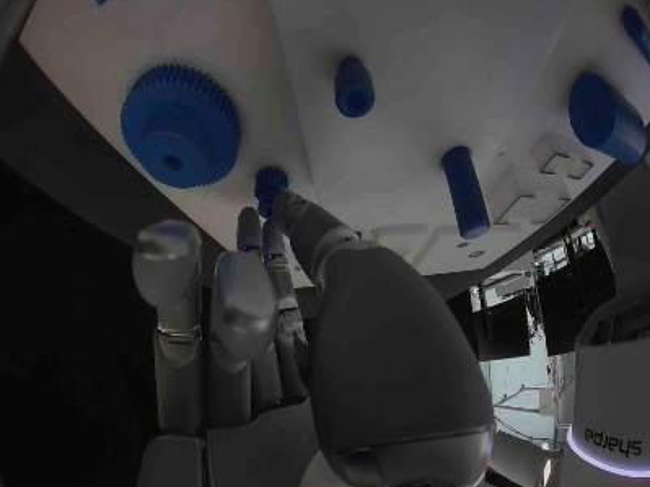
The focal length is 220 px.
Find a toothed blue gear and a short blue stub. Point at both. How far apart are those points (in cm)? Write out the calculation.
Toothed blue gear: at (181, 122), depth ≈ 7.1 cm
Short blue stub: at (355, 85), depth ≈ 5.7 cm
Gap across the image ≈ 6.8 cm
Depth gap = 7.1 − 5.7 = 1.4 cm
Distance = √(gap across the image² + depth gap²) = √(6.8² + 1.4²) = 6.9 cm
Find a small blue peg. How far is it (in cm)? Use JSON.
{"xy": [271, 184], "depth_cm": 12.5}
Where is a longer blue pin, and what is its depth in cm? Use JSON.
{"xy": [465, 191], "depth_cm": 8.9}
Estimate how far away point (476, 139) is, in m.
0.09
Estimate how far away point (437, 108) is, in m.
0.07
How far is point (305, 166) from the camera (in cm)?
12.6
